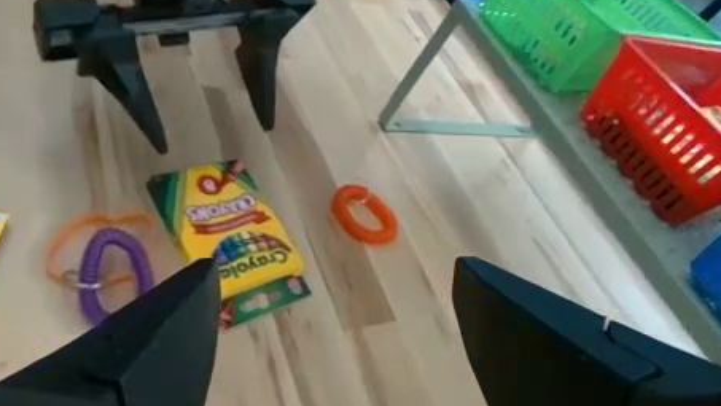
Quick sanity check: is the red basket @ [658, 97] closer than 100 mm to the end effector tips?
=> no
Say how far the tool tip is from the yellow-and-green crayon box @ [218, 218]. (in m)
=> 0.240 m
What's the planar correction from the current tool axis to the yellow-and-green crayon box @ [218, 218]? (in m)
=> left 0.065 m; down 0.086 m
